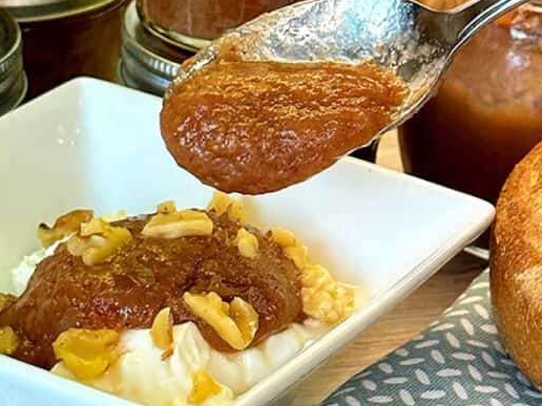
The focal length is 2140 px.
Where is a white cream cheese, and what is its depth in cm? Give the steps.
Pixel: (182, 363)
Endpoints: (15, 291), (279, 366)
Size in pixels = sqrt((279 - 15)**2 + (366 - 291)**2) = 274 px
True size ~ 6.5 cm
Distance = focal length * true size / size in pixels = 2140 * 6.5 / 274 = 50.8 cm
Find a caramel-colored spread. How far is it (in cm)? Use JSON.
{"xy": [142, 287], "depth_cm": 51.4}
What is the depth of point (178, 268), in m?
0.522
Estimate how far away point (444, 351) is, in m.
0.544
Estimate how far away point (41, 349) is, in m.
0.514
